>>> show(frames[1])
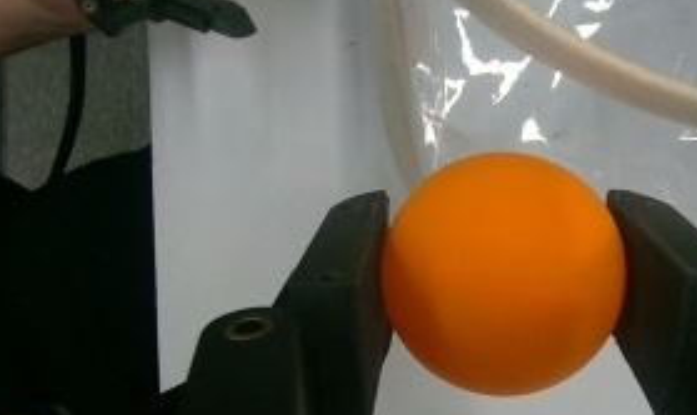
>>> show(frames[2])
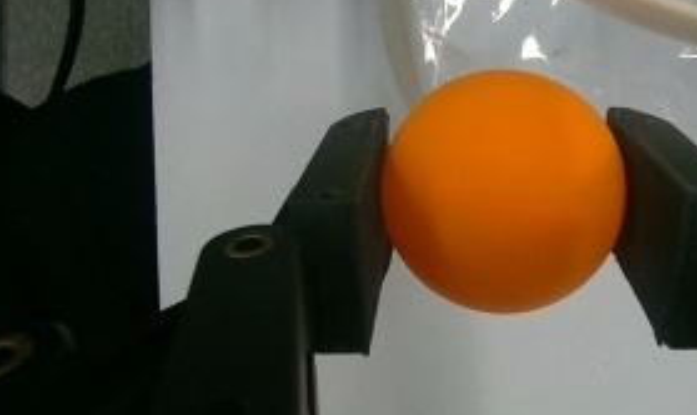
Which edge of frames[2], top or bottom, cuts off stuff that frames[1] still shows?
top
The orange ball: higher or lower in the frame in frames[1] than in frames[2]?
lower
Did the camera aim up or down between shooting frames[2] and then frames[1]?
up
